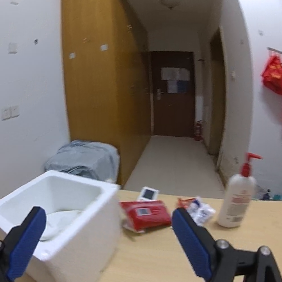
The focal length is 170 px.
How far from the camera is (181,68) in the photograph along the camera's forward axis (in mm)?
3701

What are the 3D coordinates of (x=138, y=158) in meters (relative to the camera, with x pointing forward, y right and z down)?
(2.717, -0.039, 0.283)

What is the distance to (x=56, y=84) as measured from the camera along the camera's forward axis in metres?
1.529

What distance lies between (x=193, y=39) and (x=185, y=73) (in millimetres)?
908

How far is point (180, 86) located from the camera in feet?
12.549

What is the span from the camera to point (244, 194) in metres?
0.340

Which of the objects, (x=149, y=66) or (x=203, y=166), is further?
(x=149, y=66)

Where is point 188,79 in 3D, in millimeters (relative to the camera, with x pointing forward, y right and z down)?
(3741, 1142, -1439)

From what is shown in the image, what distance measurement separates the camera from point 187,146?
3.474 metres

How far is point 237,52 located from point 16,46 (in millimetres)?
2074

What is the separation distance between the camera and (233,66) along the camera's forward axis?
1.674 metres

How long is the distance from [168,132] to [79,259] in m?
4.059

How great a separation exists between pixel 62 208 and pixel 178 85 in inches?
155.20

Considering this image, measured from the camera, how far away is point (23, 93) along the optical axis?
3.609 ft

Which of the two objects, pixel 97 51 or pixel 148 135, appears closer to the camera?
pixel 97 51

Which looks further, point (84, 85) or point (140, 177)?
point (140, 177)

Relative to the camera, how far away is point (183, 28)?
10.867 feet
